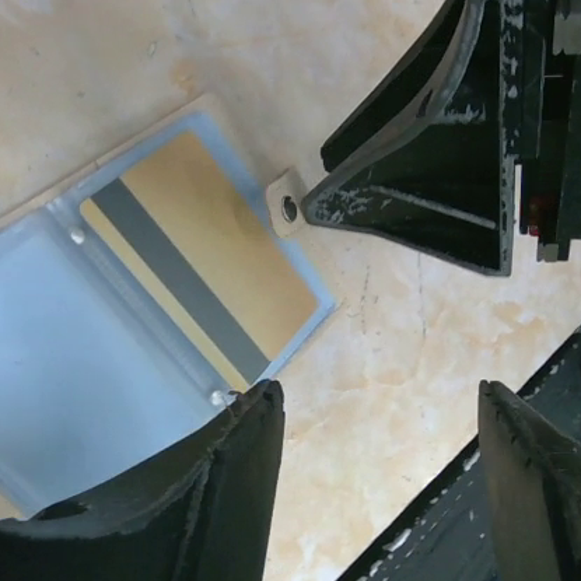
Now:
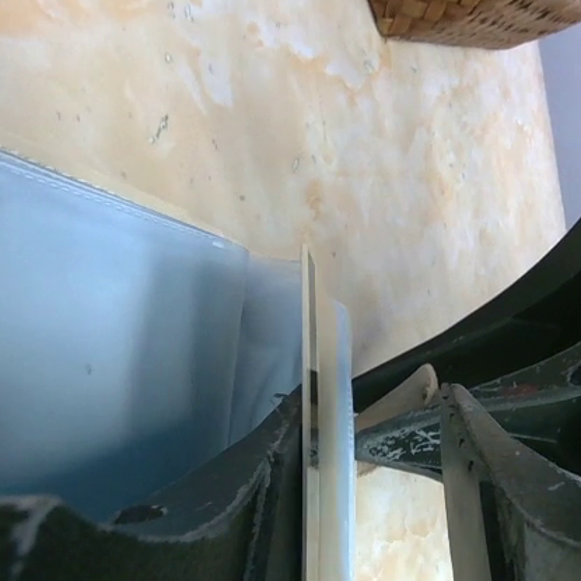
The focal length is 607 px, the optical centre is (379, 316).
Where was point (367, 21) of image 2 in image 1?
out of view
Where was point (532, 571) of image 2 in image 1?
on the gripper
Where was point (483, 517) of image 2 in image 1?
on the gripper
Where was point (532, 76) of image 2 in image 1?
out of view
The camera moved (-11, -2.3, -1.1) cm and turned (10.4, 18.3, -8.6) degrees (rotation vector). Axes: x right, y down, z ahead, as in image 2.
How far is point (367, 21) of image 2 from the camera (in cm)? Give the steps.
In image 1: out of view, so can't triangulate
Depth ~ 27.8 cm
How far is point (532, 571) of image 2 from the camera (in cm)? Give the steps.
In image 1: it moves with the camera, so can't triangulate
Depth ~ 6.0 cm
